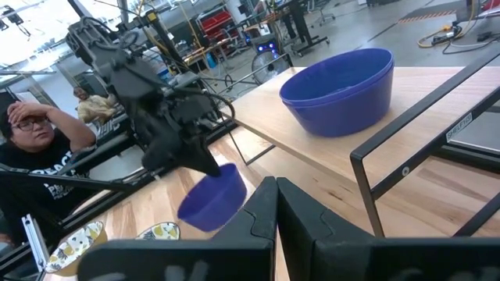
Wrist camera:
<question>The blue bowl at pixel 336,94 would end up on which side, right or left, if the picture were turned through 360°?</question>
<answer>right</answer>
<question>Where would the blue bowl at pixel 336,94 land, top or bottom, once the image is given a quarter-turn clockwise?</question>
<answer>bottom</answer>
